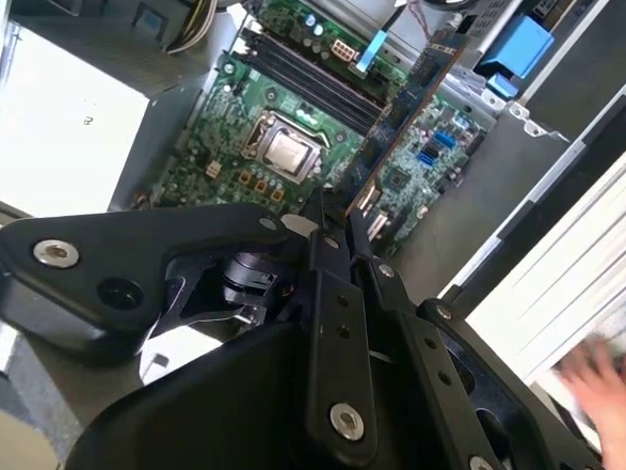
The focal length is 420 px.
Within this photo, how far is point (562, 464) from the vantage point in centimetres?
7.8

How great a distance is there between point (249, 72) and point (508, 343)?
451 mm

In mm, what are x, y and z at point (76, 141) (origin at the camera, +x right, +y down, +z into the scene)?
(-150, -59, 268)

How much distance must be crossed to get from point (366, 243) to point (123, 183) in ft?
0.727

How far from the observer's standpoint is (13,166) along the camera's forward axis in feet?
0.904

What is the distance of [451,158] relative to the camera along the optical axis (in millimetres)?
411

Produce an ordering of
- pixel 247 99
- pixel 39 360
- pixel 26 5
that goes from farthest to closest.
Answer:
pixel 247 99 > pixel 26 5 > pixel 39 360

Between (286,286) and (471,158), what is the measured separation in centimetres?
34.7

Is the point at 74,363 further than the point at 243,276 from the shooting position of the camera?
No

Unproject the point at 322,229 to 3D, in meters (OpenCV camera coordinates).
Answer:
(0.003, -0.002, 0.130)

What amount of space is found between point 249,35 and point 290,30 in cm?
3.7

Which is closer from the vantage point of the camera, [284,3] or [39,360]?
[39,360]

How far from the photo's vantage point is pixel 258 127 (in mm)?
399

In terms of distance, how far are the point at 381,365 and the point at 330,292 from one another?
0.019 m

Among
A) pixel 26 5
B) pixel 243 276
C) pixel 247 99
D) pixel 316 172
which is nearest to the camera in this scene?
pixel 243 276

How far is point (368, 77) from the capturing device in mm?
376

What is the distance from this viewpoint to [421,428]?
0.073 meters

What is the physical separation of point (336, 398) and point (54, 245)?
53 mm

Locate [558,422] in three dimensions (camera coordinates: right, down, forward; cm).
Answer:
(5.3, 4.0, 8.9)

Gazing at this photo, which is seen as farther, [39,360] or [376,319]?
[376,319]

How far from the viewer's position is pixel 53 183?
0.921ft

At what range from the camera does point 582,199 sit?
264 mm

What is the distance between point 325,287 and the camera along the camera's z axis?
0.306 ft
